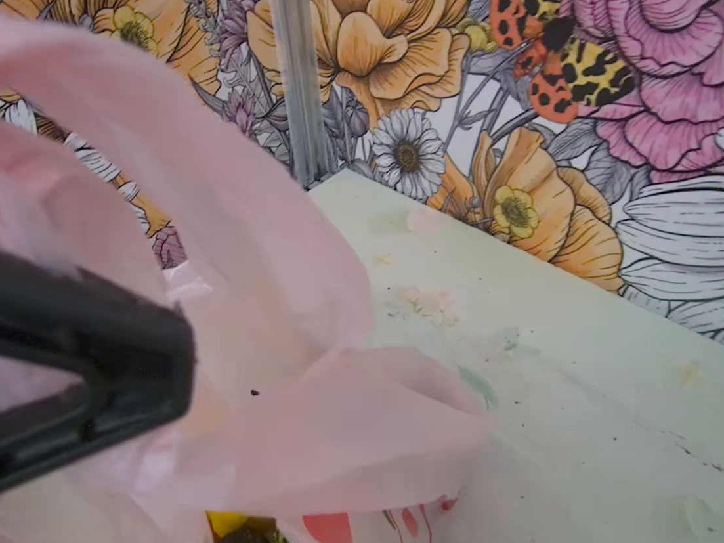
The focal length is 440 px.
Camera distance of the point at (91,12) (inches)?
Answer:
18.9 in
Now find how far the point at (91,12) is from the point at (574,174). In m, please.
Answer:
0.537 m
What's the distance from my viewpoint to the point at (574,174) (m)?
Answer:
0.508 m
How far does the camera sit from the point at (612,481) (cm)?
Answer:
38.4 cm
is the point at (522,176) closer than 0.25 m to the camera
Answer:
no
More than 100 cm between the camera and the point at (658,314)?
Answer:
no
